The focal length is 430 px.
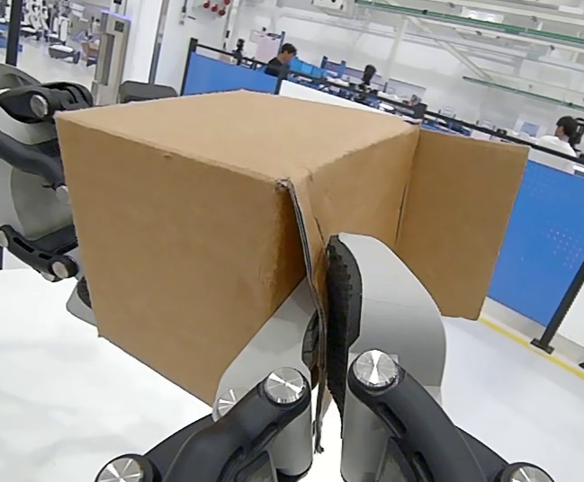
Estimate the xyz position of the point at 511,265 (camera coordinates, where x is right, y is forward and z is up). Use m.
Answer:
(1.308, 2.575, -0.157)

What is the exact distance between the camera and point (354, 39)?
5779mm

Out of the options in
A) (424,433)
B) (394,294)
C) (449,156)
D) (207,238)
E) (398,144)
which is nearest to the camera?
(424,433)

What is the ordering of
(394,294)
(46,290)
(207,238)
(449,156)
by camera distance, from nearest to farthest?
(394,294) < (207,238) < (449,156) < (46,290)

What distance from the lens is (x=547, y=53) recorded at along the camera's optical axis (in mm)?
4831

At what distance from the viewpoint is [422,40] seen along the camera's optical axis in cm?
549.2

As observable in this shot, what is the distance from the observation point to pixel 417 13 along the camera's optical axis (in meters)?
5.40

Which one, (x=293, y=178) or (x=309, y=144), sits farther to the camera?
(x=309, y=144)

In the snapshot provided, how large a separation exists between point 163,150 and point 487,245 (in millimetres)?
148

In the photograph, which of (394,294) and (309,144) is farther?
(309,144)

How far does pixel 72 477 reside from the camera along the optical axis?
0.33m

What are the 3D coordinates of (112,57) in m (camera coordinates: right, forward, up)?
(-1.714, 4.423, 1.712)

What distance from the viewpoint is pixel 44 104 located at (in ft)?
0.60

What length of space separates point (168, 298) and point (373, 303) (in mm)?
66

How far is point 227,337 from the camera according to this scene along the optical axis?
0.417 feet

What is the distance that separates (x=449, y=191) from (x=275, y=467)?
14.8 centimetres

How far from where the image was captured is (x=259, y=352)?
0.312 ft

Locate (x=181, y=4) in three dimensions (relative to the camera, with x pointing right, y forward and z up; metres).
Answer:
(-0.980, 3.997, 2.027)

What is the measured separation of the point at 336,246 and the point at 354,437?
0.04 metres

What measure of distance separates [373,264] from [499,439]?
177.8 cm

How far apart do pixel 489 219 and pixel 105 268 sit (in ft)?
0.51

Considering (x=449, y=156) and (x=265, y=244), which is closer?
(x=265, y=244)

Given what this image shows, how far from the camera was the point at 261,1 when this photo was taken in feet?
20.23
